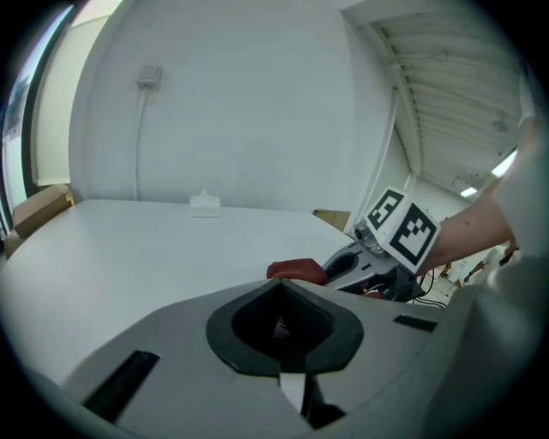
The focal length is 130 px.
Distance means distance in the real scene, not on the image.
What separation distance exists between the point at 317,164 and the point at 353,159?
1.410 ft

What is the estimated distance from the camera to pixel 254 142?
534mm

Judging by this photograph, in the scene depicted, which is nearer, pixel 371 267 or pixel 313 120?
pixel 371 267

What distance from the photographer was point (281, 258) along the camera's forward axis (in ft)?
1.052

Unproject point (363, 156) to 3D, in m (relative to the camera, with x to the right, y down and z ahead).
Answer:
(0.782, -0.561, 0.968)

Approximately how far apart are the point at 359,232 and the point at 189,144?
612 millimetres

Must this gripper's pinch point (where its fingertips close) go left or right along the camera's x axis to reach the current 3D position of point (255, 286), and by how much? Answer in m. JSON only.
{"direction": "left", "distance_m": 0.024}

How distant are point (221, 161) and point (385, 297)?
0.651 meters

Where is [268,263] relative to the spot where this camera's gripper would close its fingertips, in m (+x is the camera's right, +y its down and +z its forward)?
(-0.025, 0.052, 0.183)

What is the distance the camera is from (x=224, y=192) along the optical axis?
57.4 cm

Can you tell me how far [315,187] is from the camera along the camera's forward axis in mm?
837

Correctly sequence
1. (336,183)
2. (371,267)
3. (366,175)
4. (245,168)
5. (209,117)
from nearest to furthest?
(371,267) → (209,117) → (245,168) → (336,183) → (366,175)

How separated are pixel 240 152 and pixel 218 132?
0.126 metres

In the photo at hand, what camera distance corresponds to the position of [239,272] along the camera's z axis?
0.248 metres

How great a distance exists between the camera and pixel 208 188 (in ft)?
1.737

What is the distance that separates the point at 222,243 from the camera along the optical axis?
1.030 feet

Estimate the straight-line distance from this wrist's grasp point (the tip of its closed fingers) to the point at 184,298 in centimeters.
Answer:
17.7

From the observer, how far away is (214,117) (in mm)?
408

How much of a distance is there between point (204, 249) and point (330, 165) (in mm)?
891

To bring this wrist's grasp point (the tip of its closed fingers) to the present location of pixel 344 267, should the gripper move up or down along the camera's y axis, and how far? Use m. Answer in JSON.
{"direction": "down", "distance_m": 0.028}

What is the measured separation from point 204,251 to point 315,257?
11.46 inches

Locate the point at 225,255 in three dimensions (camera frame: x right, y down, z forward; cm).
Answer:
(-11.6, 8.5, 27.8)

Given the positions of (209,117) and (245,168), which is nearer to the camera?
(209,117)

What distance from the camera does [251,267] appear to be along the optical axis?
0.878 feet

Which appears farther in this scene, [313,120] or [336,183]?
[336,183]

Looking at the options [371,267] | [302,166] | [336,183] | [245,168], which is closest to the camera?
[371,267]

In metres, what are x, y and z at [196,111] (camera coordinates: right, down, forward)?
(-0.308, -0.412, 0.366)
